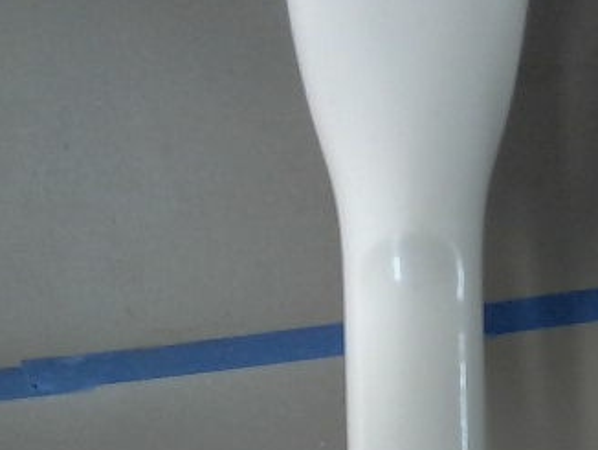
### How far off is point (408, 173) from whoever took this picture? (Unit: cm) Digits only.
14.3

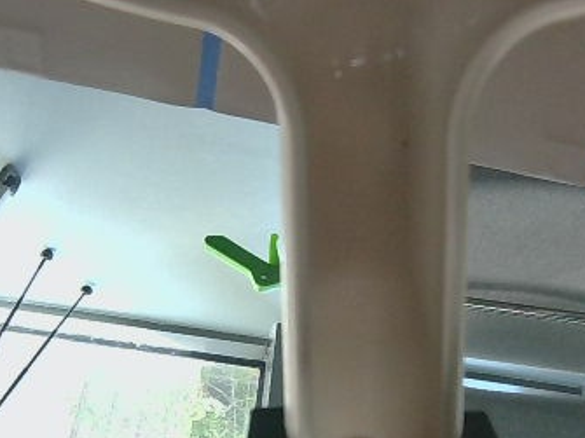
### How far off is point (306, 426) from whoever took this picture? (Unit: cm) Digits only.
13.6

